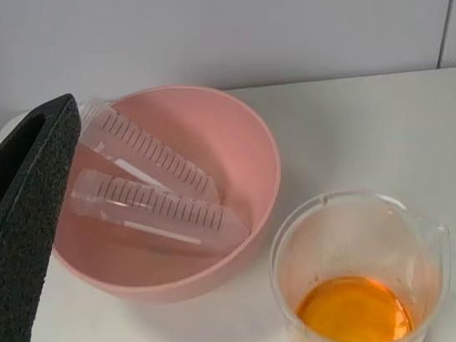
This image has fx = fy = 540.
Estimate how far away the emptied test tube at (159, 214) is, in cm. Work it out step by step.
Actual span ≈ 2.9 cm
Opposite edges: (153, 234), (166, 191)
Span in the image = √((166 - 153)² + (234 - 191)²) = 45 px
Depth = focal length · actual span / span in the image = 540 · 2.9 / 45 = 34.8 cm
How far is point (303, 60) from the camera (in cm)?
45.0
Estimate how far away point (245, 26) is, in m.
0.419
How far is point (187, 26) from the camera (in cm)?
41.6
